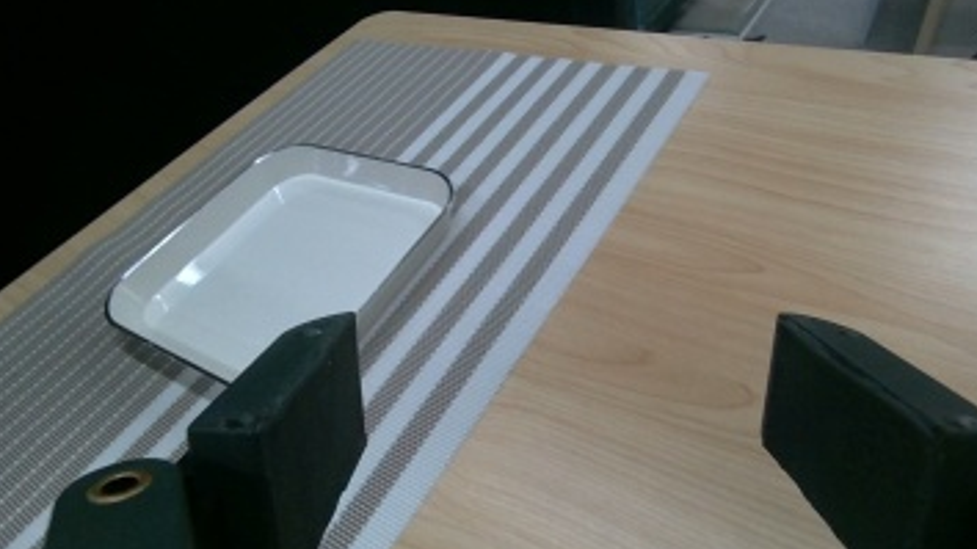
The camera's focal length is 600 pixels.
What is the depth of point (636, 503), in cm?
20.4
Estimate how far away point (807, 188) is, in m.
0.283
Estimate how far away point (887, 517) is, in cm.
7.0
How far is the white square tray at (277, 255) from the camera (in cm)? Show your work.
True size ≈ 15.3 cm
Opposite edges: (170, 353), (394, 164)
Size in the image = √((394 − 170)² + (353 − 164)²) = 293 px
Depth = focal length × true size / size in the image = 600 × 15.3 / 293 = 31.3 cm
